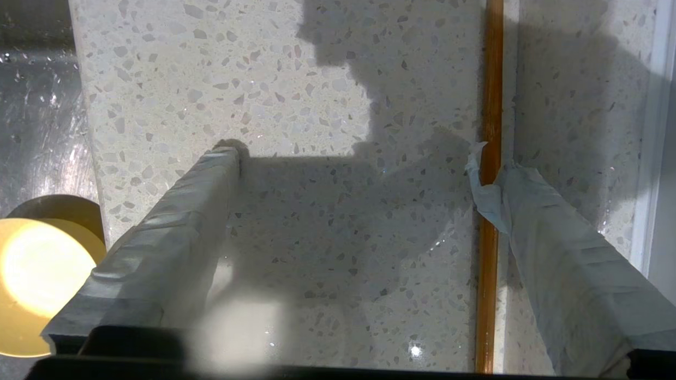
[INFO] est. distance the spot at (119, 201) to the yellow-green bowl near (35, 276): 29.1 centimetres
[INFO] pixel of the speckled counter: (340, 76)
